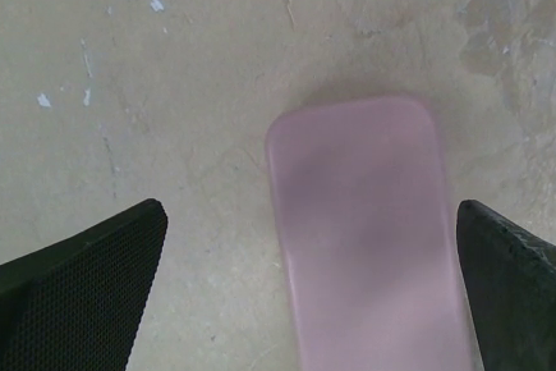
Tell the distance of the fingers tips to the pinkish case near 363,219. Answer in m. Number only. 0.049
